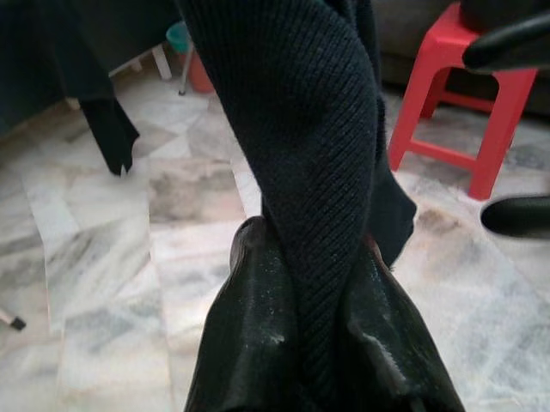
Input: Where along the depth axis is the point at (229,40), counting from the camera? (Unit: mm) Return JSON.
Output: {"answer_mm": 63}
Input: Which one's nearer, the point at (339,113) or the point at (42,350)? Return JSON.
Output: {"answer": "point at (339,113)"}
Input: How far is the point at (505,125) from the point at (42,350)? (Unit: mm) Return JSON.
Output: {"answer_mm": 1298}
Input: The point at (505,125) is it farther from camera than the point at (333,160)? Return JSON.
Output: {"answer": true}
